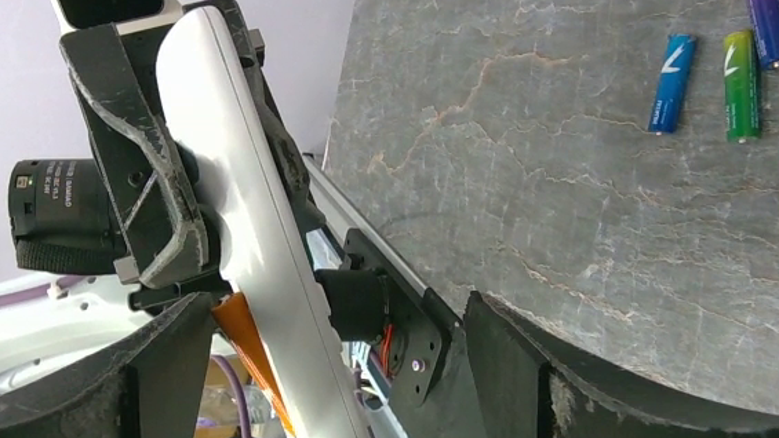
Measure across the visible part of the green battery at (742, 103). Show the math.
Real size ≈ 4.3 cm
Opposite edges: (739, 32), (744, 142)
Size in the image = √((744 - 739)² + (142 - 32)²) = 110 px
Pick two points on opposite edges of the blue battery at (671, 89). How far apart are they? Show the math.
Real size ≈ 4.1 cm
Opposite edges: (662, 132), (683, 35)
Size in the image = √((683 - 662)² + (132 - 35)²) = 99 px
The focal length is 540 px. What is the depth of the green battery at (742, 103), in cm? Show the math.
Distance = focal length × real size / size in the image = 540 × 4.3 / 110 = 21.1 cm
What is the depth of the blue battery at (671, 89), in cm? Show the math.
Distance = focal length × real size / size in the image = 540 × 4.1 / 99 = 22.4 cm
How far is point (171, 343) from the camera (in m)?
0.113
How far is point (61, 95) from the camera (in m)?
0.589
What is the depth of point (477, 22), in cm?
38.1
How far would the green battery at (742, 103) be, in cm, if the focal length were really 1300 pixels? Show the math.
Distance = focal length × real size / size in the image = 1300 × 4.3 / 110 = 50.8 cm
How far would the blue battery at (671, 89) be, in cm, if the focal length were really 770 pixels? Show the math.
Distance = focal length × real size / size in the image = 770 × 4.1 / 99 = 31.9 cm
